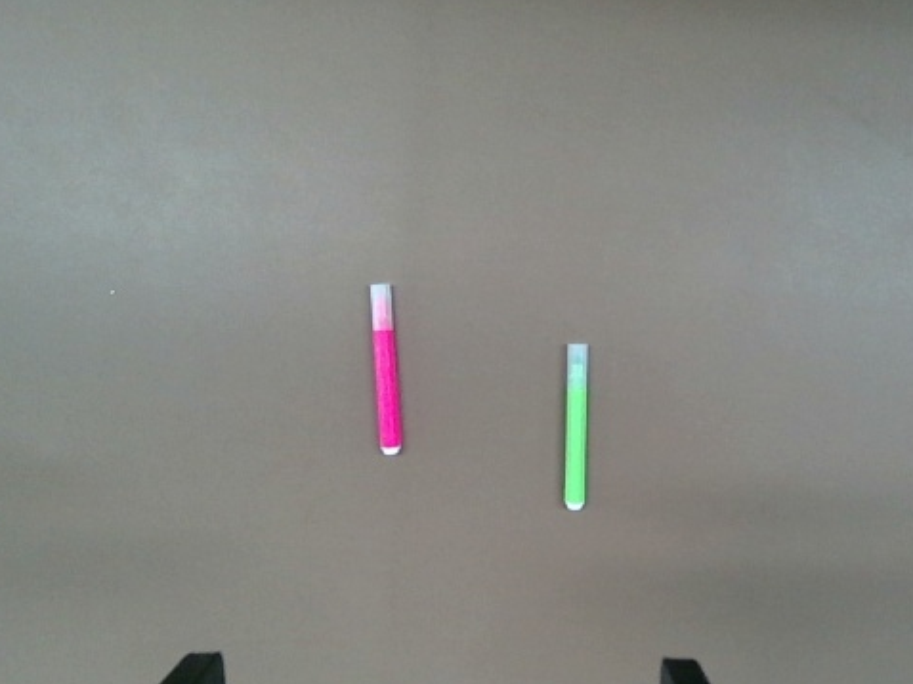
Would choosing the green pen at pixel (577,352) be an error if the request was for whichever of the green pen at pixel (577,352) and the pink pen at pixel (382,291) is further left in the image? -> yes
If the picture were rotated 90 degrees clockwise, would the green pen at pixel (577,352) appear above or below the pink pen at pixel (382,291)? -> below
